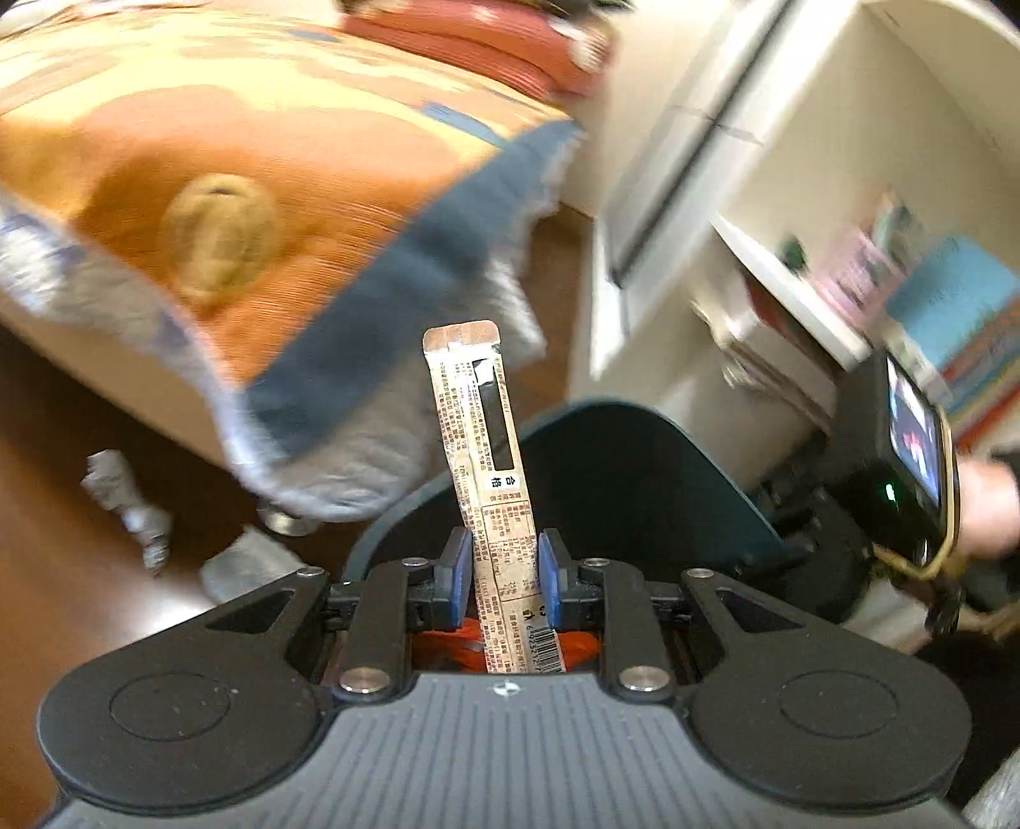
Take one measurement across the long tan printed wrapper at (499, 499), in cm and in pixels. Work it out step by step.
True size ≈ 2.0 cm
Endpoints: (459, 508), (528, 494)
Size in pixels = √((528 − 459)² + (508 − 494)²) = 70 px
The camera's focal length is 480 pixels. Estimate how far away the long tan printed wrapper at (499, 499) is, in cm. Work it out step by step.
Depth = focal length × true size ÷ size in pixels = 480 × 2.0 ÷ 70 = 13.7 cm
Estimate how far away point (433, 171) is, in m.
0.23
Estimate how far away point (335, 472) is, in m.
0.21
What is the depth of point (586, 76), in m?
0.88
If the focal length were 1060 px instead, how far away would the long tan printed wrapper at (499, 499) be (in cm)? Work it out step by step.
Depth = focal length × true size ÷ size in pixels = 1060 × 2.0 ÷ 70 = 30.3 cm
